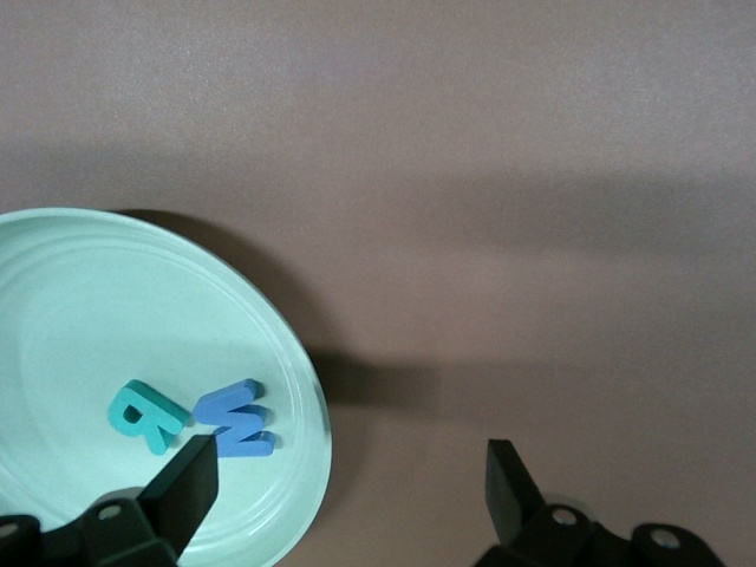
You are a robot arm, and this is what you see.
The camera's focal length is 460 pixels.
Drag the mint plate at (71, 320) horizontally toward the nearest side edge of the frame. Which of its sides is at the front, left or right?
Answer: left
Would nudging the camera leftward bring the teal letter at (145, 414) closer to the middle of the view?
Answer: yes
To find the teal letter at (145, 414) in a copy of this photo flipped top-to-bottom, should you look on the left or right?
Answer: left
